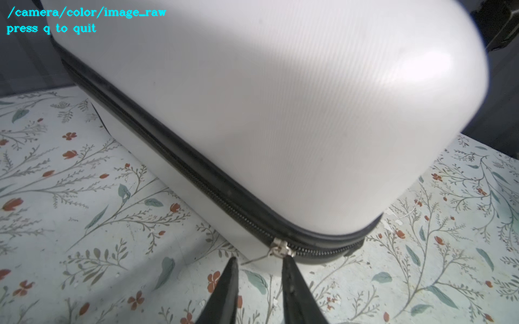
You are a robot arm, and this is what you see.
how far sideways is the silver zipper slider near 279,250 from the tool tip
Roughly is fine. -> 0.01 meters right
